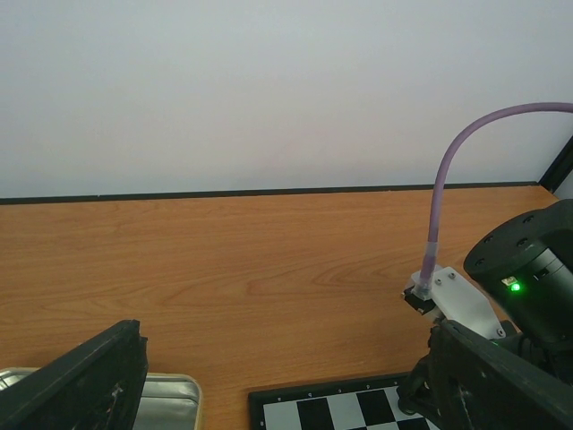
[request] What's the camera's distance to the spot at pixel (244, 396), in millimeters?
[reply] Roughly 359 millimeters
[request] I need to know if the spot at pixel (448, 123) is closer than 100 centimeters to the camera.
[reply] Yes
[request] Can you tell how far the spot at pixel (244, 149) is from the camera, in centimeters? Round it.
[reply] Roughly 61 centimeters
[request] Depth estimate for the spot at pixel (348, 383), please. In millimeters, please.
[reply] Roughly 365 millimeters
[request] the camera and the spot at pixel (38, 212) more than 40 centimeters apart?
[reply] Yes
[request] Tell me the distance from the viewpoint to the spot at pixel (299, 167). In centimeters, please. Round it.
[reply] Roughly 66 centimeters
